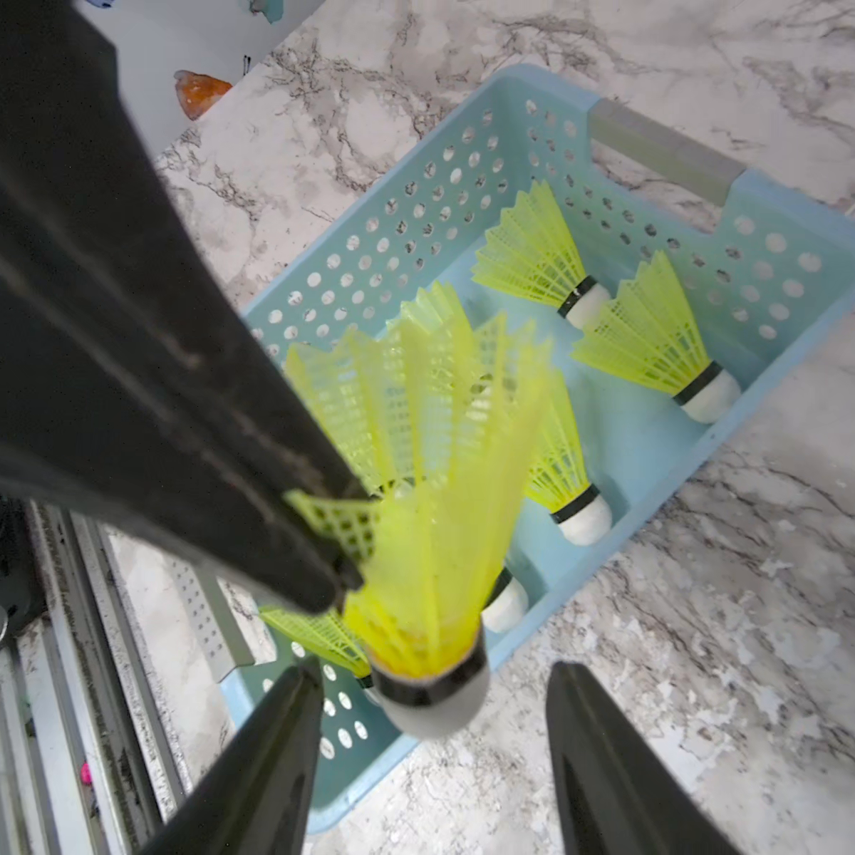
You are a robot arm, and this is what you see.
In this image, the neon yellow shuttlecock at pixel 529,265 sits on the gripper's right.
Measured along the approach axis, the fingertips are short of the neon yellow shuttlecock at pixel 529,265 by 217 mm.
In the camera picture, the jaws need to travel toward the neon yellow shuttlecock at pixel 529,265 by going up.
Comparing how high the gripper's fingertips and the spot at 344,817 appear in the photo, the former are higher.
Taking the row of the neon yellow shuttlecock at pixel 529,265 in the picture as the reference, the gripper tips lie below it.
